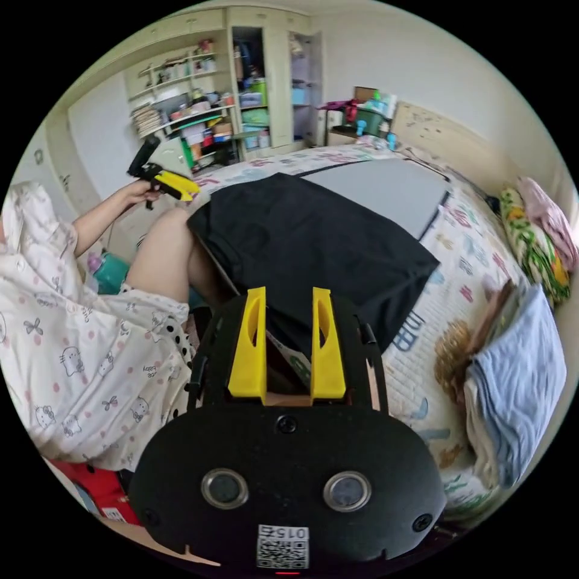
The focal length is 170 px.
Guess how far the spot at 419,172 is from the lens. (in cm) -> 74.9 centimeters
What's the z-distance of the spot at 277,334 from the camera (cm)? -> 26.0 centimeters
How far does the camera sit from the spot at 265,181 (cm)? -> 52.3 centimeters
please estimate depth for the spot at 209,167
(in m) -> 2.096 meters
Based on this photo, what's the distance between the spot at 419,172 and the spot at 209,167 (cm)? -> 279.9 centimeters
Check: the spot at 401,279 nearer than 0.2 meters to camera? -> no
